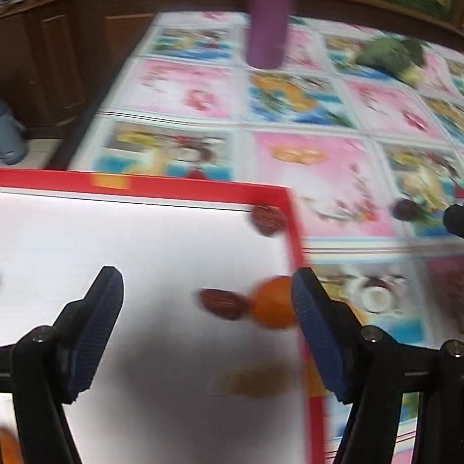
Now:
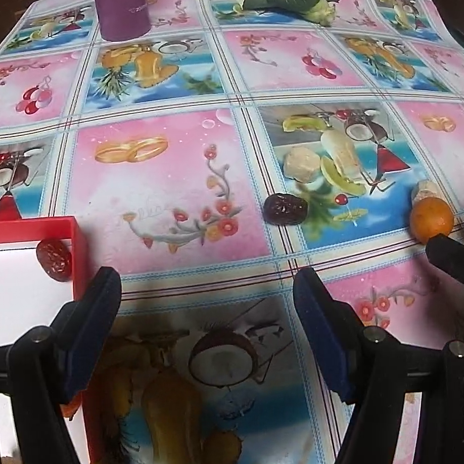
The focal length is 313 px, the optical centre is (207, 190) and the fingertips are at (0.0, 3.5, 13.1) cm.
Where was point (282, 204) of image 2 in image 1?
[406, 205]
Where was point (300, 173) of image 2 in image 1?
[410, 190]
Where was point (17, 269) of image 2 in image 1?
[220, 224]
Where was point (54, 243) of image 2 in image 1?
[267, 207]
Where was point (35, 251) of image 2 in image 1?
[246, 212]
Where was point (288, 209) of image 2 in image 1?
[410, 209]
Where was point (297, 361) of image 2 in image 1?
[419, 302]
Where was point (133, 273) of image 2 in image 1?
[316, 236]
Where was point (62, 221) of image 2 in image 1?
[281, 191]
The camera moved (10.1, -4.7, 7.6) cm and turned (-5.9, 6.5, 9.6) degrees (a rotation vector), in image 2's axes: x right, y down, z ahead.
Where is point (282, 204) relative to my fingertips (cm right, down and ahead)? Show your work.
Same point in image 1: (406, 205)
Lens distortion: too large to triangulate
Depth ≈ 17.3 cm
Right of the camera = (x - centre x) * depth / focal length = (282 - 207) * 17.3 / 313 = 4.1 cm
Down from the camera = (y - centre y) * depth / focal length = (204 - 190) * 17.3 / 313 = 0.8 cm
Offset = (right, down, depth) - fingertips = (4.1, 0.8, 17.3) - (0.0, 3.5, 13.1) = (4.1, -2.7, 4.2) cm
Would closing now pinch that exact spot? no
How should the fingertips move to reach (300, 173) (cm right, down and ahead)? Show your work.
Same point in image 1: (410, 190)
Lens distortion: too large to triangulate
Depth ≈ 19.5 cm
Right of the camera ≈ 6.0 cm
Down from the camera ≈ -1.1 cm
Offset = (right, down, depth) - fingertips = (6.0, -1.1, 19.5) - (0.0, 3.5, 13.1) = (6.0, -4.6, 6.4) cm
Would closing now pinch that exact spot? no
